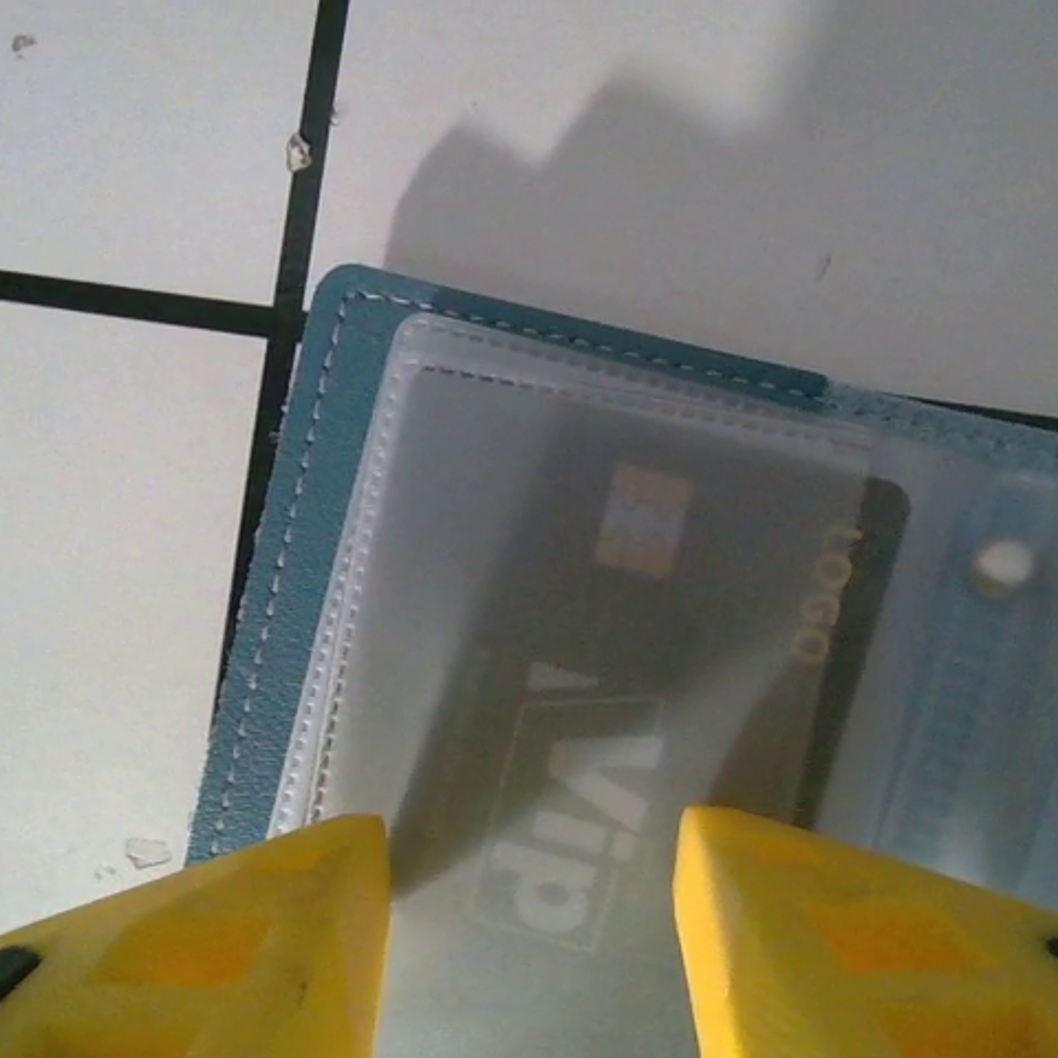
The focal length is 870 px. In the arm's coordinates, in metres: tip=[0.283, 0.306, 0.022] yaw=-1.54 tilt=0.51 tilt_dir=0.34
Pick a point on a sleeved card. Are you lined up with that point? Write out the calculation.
Sleeved card: at (624, 662)
Spot straight below the gripper: (543, 836)
Error right in the picture: about 0.010 m
Error up in the picture: about 0.021 m
Picture right, in the arm's axes = (cos(yaw), sin(yaw)) = (cos(-1.54), sin(-1.54)) = (0.031, -1.000)
Picture up, in the arm's axes = (-sin(yaw), cos(yaw)) = (1.000, 0.031)
Move = error right * picture right + error up * picture up = 0.010 * (0.031, -1.000) + 0.021 * (1.000, 0.031) = (0.021, -0.009) m
New position = tip + move = (0.283, 0.306) + (0.021, -0.009) = (0.304, 0.297) m
Length of the move = sqrt(0.021^2 + (-0.009)^2) = 0.023 m
Lined up (within 0.02 m)? 0.023 >= 0.02, so no
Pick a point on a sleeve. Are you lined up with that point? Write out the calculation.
Sleeve: at (382, 552)
Spot straight below the gripper: (543, 836)
Error right in the picture: about -0.018 m
Error up in the picture: about 0.034 m
Picture right, in the arm's axes = (cos(yaw), sin(yaw)) = (cos(-1.54), sin(-1.54)) = (0.031, -1.000)
Picture up, in the arm's axes = (-sin(yaw), cos(yaw)) = (1.000, 0.031)
Move = error right * picture right + error up * picture up = -0.018 * (0.031, -1.000) + 0.034 * (1.000, 0.031) = (0.033, 0.019) m
New position = tip + move = (0.283, 0.306) + (0.033, 0.019) = (0.316, 0.325) m
Length of the move = sqrt(0.033^2 + 0.019^2) = 0.038 m
Lined up (within 0.02 m)? 0.038 >= 0.02, so no
